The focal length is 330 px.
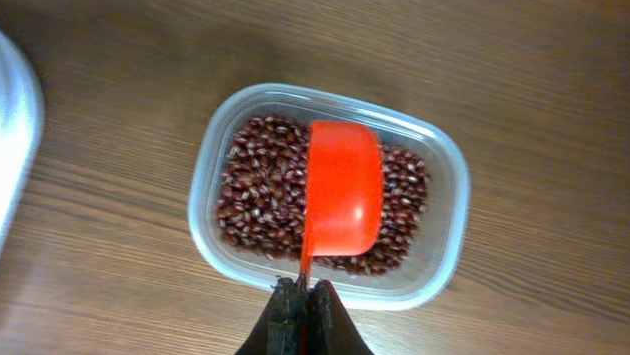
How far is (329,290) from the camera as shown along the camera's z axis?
0.084m

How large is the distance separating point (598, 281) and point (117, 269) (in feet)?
1.317

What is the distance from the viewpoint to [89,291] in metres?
0.233

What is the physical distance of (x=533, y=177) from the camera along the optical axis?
0.947ft

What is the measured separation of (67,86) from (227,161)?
0.153m

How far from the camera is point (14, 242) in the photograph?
0.750 feet

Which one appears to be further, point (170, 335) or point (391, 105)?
point (391, 105)

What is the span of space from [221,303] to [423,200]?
0.167 meters

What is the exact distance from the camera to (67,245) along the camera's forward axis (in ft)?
0.765

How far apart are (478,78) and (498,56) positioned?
0.099 feet

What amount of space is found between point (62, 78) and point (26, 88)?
0.029m

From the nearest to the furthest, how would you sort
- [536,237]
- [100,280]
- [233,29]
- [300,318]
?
[300,318]
[100,280]
[233,29]
[536,237]

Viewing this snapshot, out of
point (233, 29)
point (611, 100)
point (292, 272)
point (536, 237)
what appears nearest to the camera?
point (292, 272)

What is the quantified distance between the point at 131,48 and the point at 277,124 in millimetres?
144

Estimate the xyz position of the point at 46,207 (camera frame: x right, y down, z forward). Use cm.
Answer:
(-19.7, 2.2, 23.3)

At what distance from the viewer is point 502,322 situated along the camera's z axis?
0.900ft

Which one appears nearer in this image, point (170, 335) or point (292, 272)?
point (292, 272)

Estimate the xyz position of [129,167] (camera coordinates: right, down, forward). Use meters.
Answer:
(-0.141, -0.008, 0.243)

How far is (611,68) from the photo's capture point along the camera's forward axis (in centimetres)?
30.8

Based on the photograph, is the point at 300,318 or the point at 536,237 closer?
the point at 300,318

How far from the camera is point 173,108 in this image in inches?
9.87

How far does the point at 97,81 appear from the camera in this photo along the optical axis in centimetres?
24.5

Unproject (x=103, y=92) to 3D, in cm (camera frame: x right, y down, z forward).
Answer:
(-16.2, -6.5, 24.5)
